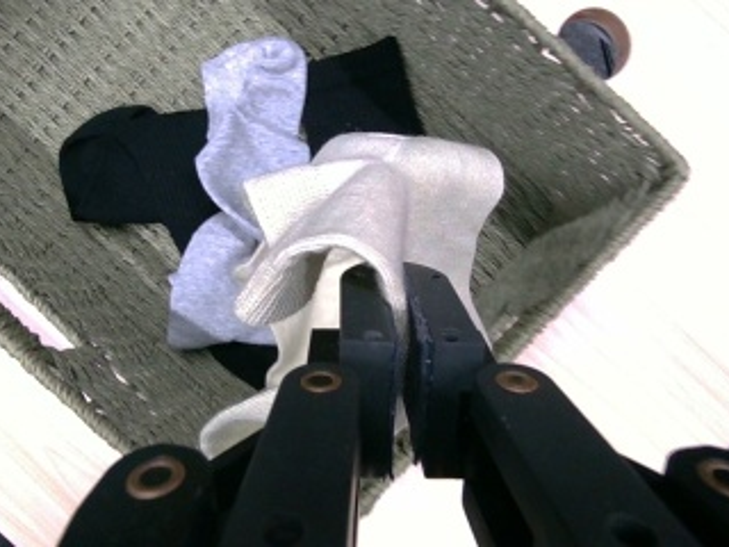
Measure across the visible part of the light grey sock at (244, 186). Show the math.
Actual size ≈ 18.4 cm
Endpoints: (222, 340), (267, 40)
Size in pixels = √((267 − 222)² + (340 − 40)²) = 303 px
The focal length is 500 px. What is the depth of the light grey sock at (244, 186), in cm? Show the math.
Depth = focal length × actual size ÷ size in pixels = 500 × 18.4 ÷ 303 = 30.4 cm
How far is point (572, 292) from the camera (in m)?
0.209
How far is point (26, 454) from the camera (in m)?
0.334
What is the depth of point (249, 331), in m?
0.303
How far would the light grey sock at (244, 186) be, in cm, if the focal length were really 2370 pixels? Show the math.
Depth = focal length × actual size ÷ size in pixels = 2370 × 18.4 ÷ 303 = 143.9 cm
